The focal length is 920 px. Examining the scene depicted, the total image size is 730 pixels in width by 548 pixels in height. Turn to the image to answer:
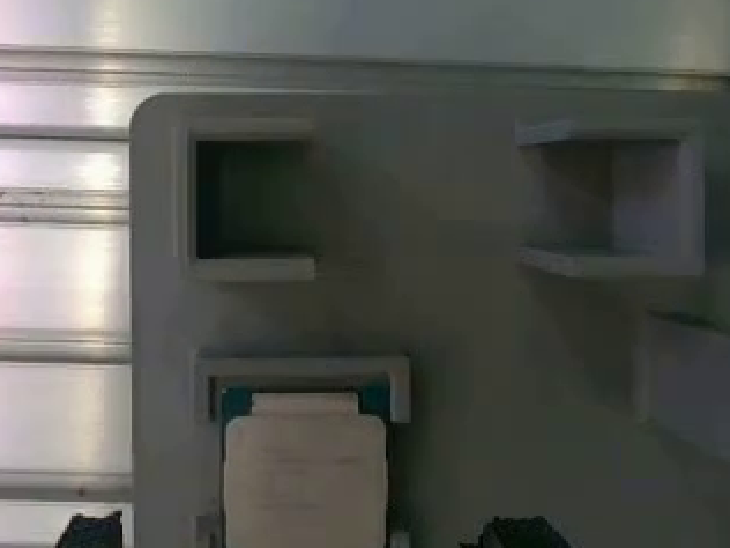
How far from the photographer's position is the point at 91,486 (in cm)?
26.0

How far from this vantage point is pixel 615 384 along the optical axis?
0.27 metres

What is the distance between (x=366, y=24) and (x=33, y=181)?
104 mm

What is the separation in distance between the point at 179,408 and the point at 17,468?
5.1 cm

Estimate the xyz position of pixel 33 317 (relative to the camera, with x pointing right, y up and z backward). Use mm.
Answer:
(-94, -13, -251)

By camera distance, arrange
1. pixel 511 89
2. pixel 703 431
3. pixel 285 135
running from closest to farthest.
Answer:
pixel 285 135
pixel 703 431
pixel 511 89

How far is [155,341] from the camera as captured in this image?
25.0cm

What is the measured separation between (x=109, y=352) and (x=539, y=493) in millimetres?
128

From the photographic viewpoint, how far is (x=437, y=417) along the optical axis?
265 millimetres

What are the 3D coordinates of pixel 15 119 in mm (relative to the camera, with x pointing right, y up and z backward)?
(-98, 43, -244)

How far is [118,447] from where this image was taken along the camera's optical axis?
0.846 feet

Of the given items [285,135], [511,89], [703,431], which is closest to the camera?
[285,135]

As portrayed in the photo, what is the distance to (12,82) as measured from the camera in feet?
0.80

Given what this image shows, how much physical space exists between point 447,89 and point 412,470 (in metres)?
0.11

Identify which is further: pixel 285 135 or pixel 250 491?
pixel 250 491

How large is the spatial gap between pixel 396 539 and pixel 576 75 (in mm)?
139

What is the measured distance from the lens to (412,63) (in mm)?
259

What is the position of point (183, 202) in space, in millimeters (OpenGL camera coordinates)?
(-43, 17, -210)

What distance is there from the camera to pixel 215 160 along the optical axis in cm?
24.4

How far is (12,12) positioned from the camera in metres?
0.24

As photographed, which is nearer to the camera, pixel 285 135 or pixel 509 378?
pixel 285 135

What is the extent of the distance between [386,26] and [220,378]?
0.11 metres

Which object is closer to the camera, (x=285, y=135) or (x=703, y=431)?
(x=285, y=135)
